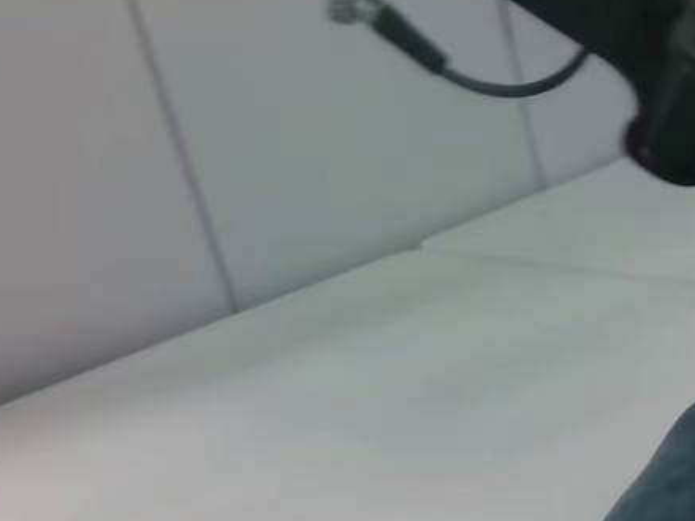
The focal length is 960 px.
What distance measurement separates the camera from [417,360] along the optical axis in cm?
66.4

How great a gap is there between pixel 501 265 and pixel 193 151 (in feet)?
0.966

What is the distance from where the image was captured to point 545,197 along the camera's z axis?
1059 mm

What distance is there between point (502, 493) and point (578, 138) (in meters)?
0.697

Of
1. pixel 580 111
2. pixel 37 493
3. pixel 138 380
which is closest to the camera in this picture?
pixel 37 493

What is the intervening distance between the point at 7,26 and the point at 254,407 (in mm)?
378

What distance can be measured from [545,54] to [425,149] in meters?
0.177

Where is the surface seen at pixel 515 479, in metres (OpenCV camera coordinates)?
(0.081, 0.106, 0.462)

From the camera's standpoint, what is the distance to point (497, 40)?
0.997m

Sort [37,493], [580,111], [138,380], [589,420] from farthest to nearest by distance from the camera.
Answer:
1. [580,111]
2. [138,380]
3. [37,493]
4. [589,420]

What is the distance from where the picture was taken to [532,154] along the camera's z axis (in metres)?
1.046

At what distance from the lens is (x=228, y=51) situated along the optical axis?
871 mm

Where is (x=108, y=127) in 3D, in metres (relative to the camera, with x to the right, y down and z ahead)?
(-0.205, -0.114, 0.837)

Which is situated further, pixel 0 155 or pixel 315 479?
pixel 0 155

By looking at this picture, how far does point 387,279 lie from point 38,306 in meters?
0.307

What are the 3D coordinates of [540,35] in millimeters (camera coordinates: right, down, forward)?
(207, -241, 1021)

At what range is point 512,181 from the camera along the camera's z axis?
1.041 metres

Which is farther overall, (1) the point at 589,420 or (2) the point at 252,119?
(2) the point at 252,119

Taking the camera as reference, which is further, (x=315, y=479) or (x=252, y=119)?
(x=252, y=119)

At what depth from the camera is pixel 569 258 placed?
0.801 meters

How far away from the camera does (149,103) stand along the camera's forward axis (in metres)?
0.848

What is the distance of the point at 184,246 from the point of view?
885 mm

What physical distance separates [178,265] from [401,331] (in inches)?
10.00
